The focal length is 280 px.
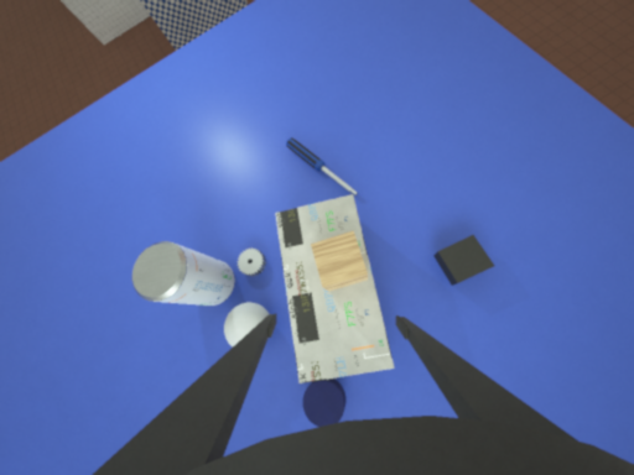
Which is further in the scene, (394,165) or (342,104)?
(342,104)

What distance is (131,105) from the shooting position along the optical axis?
54.8cm

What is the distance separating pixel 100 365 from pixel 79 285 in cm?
13.8

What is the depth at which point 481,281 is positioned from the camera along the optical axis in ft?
1.160

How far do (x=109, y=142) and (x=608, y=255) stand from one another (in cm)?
79.7

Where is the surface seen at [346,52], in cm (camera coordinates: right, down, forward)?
(5.1, -32.6, 49.1)

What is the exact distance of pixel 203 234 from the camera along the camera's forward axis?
442mm

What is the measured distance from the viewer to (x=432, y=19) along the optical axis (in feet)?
1.569

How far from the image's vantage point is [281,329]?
1.248 ft

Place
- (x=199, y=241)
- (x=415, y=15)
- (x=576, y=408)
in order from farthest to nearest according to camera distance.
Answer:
(x=415, y=15) → (x=199, y=241) → (x=576, y=408)

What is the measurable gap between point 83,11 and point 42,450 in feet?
7.230

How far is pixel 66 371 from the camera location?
0.419 metres

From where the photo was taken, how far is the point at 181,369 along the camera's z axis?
39.0cm

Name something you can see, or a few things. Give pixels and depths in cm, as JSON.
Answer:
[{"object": "can", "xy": [181, 276], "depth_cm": 29.5}, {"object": "gear", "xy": [251, 262], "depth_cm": 39.8}, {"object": "box", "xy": [334, 316], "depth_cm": 29.4}, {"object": "ball", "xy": [243, 320], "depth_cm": 33.3}, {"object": "cube", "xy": [339, 261], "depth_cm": 26.4}, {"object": "block", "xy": [463, 260], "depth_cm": 33.9}]

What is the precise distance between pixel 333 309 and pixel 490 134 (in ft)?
1.126

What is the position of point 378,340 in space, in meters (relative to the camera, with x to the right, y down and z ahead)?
(0.061, 0.104, 0.280)

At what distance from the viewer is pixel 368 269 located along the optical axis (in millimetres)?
301

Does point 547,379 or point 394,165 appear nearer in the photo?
point 547,379
